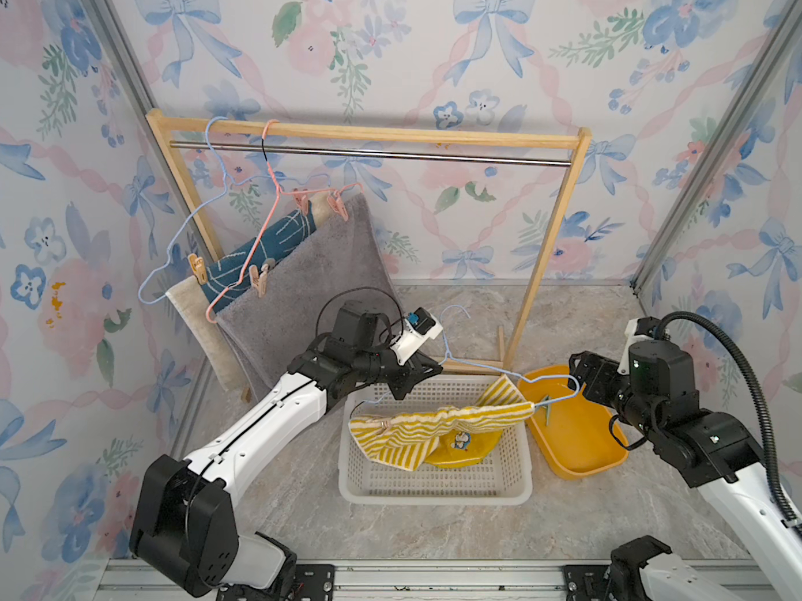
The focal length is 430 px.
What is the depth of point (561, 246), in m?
1.185
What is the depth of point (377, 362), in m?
0.681
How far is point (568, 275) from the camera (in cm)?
126.5
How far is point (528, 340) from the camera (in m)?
1.124
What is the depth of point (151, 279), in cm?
63.9
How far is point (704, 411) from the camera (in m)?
0.533
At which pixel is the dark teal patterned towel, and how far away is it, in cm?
(226, 275), 73.1 cm
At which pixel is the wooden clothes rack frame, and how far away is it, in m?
(160, 123), 0.603 m
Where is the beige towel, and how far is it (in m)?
(191, 300), 0.713 m
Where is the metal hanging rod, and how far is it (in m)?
(189, 144), 0.632 m
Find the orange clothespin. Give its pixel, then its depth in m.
(197, 264), 0.666 m
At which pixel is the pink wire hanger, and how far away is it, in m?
(242, 280), 0.655 m
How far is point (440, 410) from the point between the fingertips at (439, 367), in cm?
8.4
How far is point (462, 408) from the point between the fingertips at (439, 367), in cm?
9.4
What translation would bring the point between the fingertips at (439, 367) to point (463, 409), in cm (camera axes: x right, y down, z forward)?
3.5, 6.4, -6.4
